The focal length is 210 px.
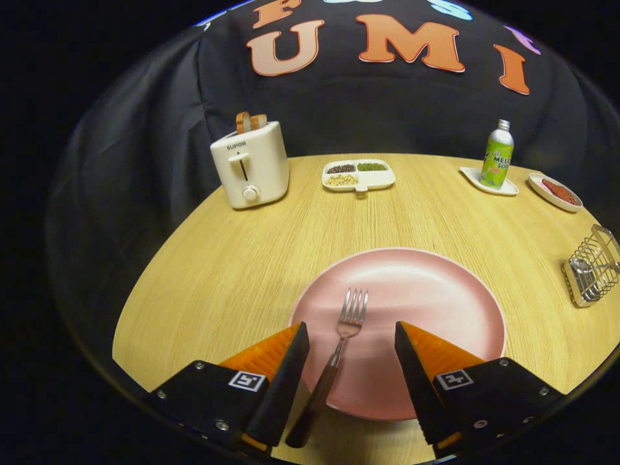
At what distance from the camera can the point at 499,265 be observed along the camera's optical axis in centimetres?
20.0

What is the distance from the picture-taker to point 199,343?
0.658 feet

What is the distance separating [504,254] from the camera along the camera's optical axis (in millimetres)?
212

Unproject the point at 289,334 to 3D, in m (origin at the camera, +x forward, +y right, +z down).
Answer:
(0.130, -0.018, 0.079)

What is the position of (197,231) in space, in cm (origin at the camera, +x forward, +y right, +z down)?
(40.0, -23.8, -0.5)

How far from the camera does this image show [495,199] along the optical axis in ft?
1.047

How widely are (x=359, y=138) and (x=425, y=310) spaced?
631mm

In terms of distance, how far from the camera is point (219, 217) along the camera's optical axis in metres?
0.426

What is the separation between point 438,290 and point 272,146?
0.362 metres

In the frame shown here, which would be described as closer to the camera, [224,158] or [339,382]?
[339,382]

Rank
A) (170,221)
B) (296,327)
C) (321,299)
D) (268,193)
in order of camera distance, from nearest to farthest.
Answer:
(296,327), (321,299), (268,193), (170,221)

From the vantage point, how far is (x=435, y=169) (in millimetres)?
465

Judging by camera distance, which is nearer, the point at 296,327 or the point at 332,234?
the point at 296,327

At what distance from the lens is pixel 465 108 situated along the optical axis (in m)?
0.415

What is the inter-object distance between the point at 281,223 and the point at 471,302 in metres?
0.314

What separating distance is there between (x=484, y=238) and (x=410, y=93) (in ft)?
1.787

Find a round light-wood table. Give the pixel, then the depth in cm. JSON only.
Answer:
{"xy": [243, 258], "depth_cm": 30.8}

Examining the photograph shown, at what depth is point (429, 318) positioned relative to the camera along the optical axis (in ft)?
0.564
